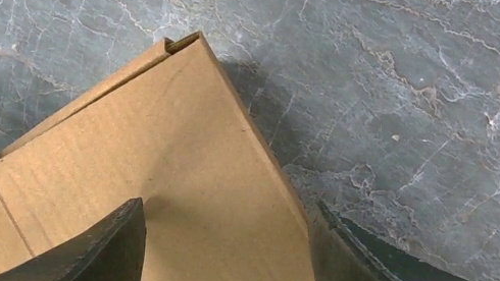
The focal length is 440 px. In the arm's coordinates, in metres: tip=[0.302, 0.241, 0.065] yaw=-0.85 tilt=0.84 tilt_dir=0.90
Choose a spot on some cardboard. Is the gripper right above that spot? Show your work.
Cardboard: at (155, 139)
Going straight down, the gripper lands at: (228, 204)
Offset right in the image ≈ -0.027 m
Offset up in the image ≈ 0.022 m
Image right, in the arm's axes = (cos(yaw), sin(yaw)) = (cos(-0.85), sin(-0.85)) = (0.660, -0.751)
Image up, in the arm's axes = (-sin(yaw), cos(yaw)) = (0.751, 0.660)
Move = offset right × image right + offset up × image up = -0.027 × (0.660, -0.751) + 0.022 × (0.751, 0.660) = (-0.001, 0.035) m
Goal = tip + move = (0.302, 0.241) + (-0.001, 0.035) = (0.301, 0.276) m
Distance to move = √((-0.001)² + 0.035²) = 0.035 m
Lined up (within 0.02 m)? 0.035 ≥ 0.02, so no
